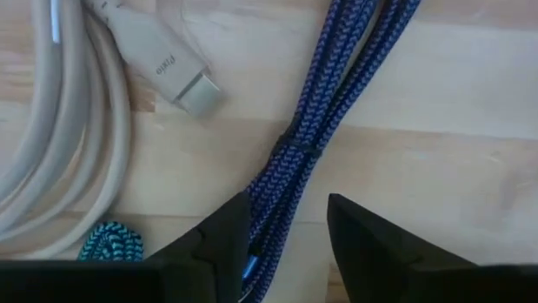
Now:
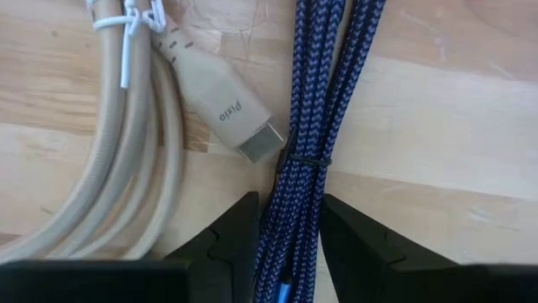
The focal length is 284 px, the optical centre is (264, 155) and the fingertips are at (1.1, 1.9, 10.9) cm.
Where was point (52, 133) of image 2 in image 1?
[1, 105]
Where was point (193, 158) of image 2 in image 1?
[141, 119]
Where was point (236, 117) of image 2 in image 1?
[172, 69]
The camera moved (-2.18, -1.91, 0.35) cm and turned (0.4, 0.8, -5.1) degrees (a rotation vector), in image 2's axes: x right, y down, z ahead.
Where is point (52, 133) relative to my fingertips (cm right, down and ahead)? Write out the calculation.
In image 1: (1, 105)
Lens distortion: small
With the camera's turn undone = (1, 105) rotated by (-0.4, -0.8, 5.1) degrees = (-1, 83)
Disparity in x = -1 - 52 = -53 px
Pixels from centre = -1 - 264 = -265 px
Depth = (focal length × move right - pixels from centre × move ahead) / disparity = (284 × (-2.18) - (-265) × 0.35) / (-53) = (-619.12 - (-92.75)) / (-53) = -526.37 / (-53) = 9.9 cm
Right of the camera = (x - centre x) × depth / focal length = (52 - 264) × 9.9 / 284 = -7.4 cm
Down from the camera = (y - centre y) × depth / focal length = (133 - 155) × 9.9 / 284 = -0.8 cm
Offset = (right, down, depth) - fingertips = (-7.4, -0.8, 9.9) - (1.1, 1.9, 10.9) = (-8.5, -2.7, -1.0) cm
Would closing now pinch that exact spot? no
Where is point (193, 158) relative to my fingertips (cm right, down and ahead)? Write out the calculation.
In image 1: (141, 119)
Lens distortion: small
With the camera's turn undone = (141, 119) rotated by (-0.4, -0.8, 5.1) degrees = (140, 110)
Disparity in x = 140 - 193 = -53 px
Pixels from centre = 140 - 264 = -124 px
Depth = (focal length × move right - pixels from centre × move ahead) / disparity = (284 × (-2.18) - (-124) × 0.35) / (-53) = (-619.12 - (-43.4)) / (-53) = -575.72 / (-53) = 10.9 cm
Right of the camera = (x - centre x) × depth / focal length = (193 - 264) × 10.9 / 284 = -2.7 cm
Down from the camera = (y - centre y) × depth / focal length = (158 - 155) × 10.9 / 284 = 0.1 cm
Offset = (right, down, depth) - fingertips = (-2.7, 0.1, 10.9) - (1.1, 1.9, 10.9) = (-3.8, -1.8, 0.0) cm
Would closing now pinch that exact spot? maybe
